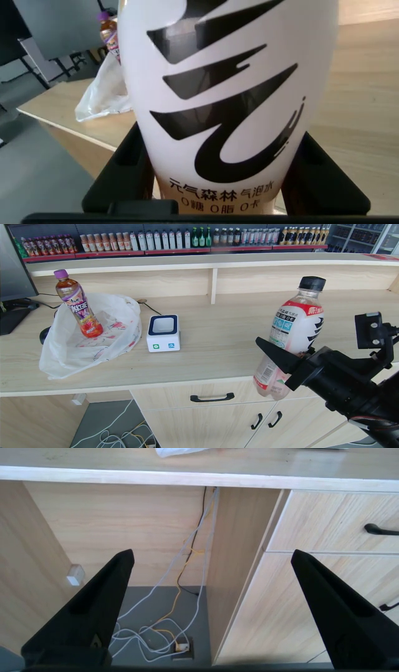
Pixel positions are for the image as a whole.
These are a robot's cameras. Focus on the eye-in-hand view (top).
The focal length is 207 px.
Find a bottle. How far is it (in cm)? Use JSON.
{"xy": [227, 93], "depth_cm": 5.4}
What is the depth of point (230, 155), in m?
0.07
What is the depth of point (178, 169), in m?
0.07
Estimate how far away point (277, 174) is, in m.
0.08
